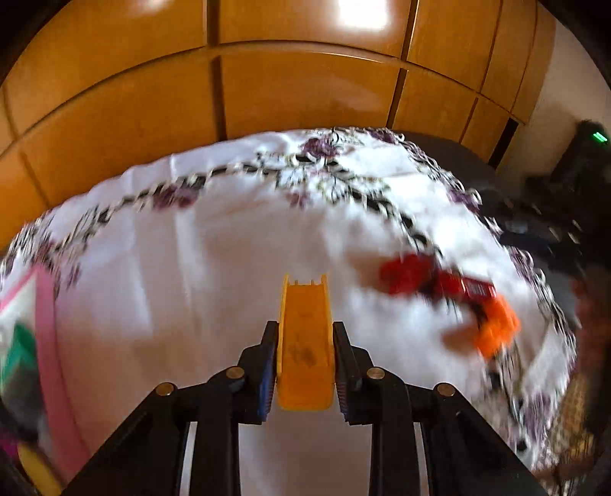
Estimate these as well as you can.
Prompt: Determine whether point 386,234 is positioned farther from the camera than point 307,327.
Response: Yep.

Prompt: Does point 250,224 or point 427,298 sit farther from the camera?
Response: point 250,224

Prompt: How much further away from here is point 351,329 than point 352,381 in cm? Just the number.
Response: 9.1

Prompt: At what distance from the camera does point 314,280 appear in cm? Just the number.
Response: 18.5

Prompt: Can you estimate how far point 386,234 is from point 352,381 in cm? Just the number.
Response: 18.1

